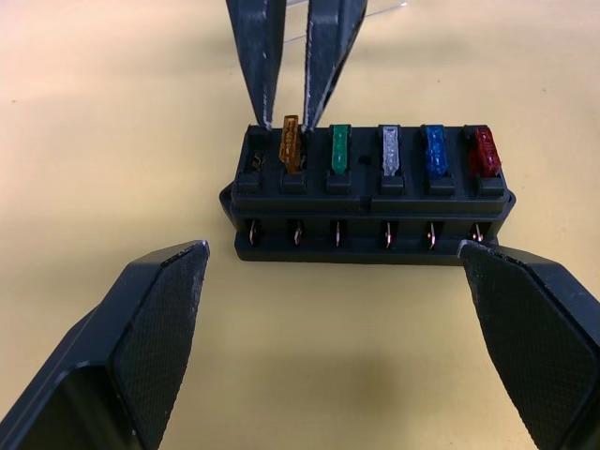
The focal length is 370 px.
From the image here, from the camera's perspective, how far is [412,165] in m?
0.125

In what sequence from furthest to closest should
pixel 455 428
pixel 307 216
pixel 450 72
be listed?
1. pixel 450 72
2. pixel 307 216
3. pixel 455 428

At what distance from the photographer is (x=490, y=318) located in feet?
0.278

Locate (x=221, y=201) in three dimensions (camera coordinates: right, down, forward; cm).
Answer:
(-3.2, -0.9, 15.0)

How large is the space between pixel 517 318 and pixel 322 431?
63mm

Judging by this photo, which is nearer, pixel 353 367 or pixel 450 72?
pixel 353 367

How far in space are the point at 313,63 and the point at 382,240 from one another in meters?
0.063

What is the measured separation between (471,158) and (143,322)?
112mm

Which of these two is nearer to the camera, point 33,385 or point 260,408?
point 33,385

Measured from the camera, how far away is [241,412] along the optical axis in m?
0.104

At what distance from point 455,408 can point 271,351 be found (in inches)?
2.23

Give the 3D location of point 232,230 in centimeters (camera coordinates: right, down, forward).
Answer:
(-2.7, 0.3, 15.0)

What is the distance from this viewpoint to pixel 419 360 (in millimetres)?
113

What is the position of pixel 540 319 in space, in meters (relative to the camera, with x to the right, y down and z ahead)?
(0.044, 0.018, 0.067)

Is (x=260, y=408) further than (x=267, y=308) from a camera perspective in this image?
No

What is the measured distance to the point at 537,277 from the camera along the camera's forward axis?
6.9 cm

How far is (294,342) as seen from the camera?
12.1cm

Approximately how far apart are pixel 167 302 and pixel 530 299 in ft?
0.230

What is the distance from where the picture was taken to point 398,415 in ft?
0.346

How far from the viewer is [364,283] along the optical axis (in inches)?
5.23

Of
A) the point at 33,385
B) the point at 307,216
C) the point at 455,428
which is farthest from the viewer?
the point at 307,216

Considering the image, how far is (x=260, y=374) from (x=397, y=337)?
4.5cm

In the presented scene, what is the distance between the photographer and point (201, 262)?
94 millimetres
